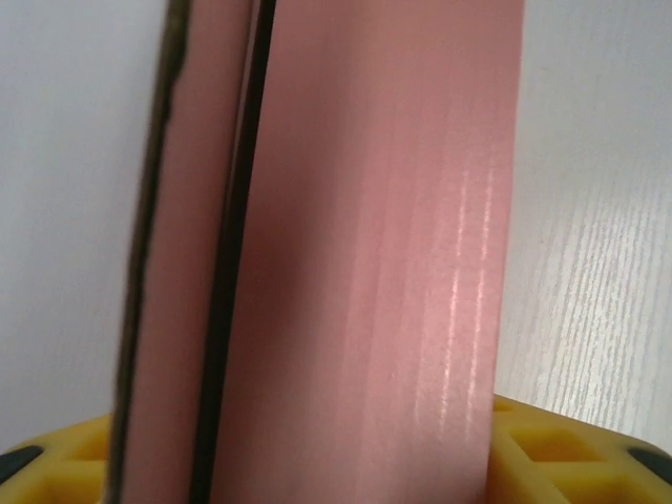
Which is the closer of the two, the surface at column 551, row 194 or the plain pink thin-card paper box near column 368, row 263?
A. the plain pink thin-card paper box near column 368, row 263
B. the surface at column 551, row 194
A
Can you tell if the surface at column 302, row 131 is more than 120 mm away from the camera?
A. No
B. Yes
A
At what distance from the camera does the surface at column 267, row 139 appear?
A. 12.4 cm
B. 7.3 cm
B
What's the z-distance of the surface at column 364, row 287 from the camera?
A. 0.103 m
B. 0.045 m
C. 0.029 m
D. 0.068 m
D
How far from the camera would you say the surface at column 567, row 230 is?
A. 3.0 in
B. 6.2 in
B
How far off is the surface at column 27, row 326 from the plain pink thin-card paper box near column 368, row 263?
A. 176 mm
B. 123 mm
A
